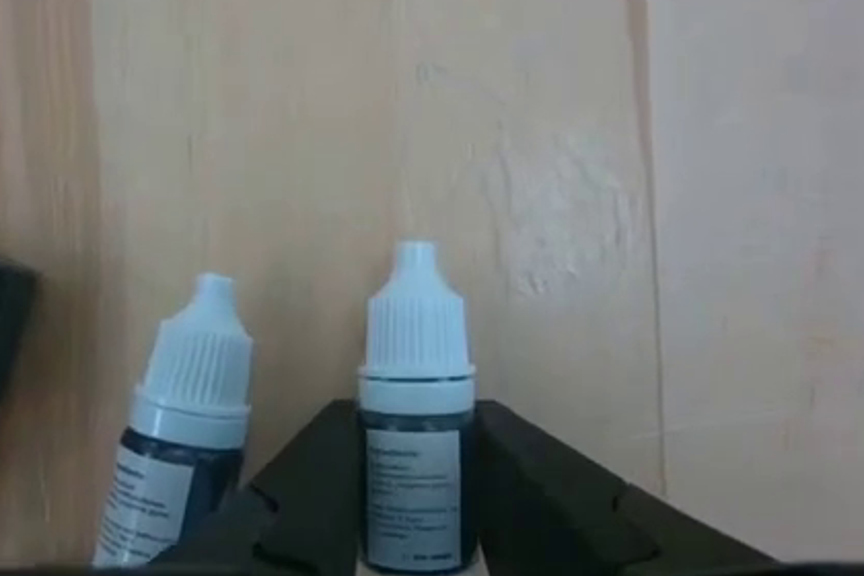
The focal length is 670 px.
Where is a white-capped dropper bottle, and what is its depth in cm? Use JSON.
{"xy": [186, 437], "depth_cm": 9.6}
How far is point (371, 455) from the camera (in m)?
0.095
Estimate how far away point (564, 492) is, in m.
0.072
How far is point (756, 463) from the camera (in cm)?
11.3
